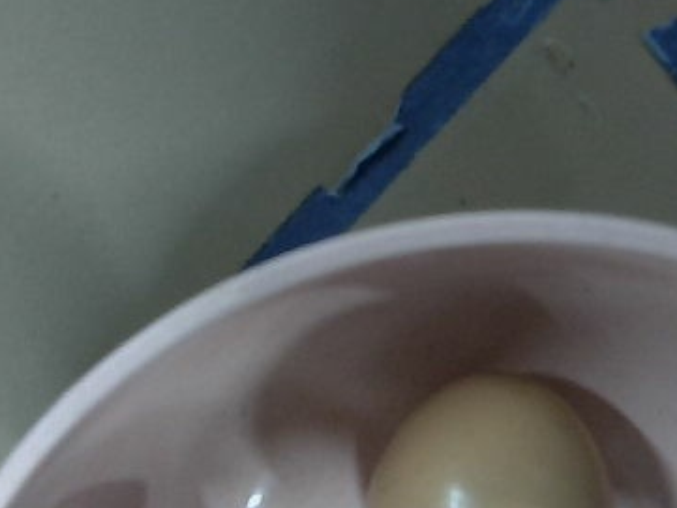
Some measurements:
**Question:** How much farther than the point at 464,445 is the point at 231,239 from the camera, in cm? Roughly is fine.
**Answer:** 3 centimetres

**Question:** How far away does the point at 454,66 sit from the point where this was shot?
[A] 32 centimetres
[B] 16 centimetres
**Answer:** [B] 16 centimetres

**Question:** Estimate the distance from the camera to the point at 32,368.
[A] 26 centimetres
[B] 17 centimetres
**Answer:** [B] 17 centimetres

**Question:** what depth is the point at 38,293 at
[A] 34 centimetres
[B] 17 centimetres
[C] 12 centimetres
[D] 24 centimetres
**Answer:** [B] 17 centimetres

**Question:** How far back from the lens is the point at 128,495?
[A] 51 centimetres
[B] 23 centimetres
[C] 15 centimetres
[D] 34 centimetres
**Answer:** [C] 15 centimetres

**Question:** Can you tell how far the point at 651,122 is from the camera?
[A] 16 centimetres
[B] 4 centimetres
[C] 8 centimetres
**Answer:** [A] 16 centimetres

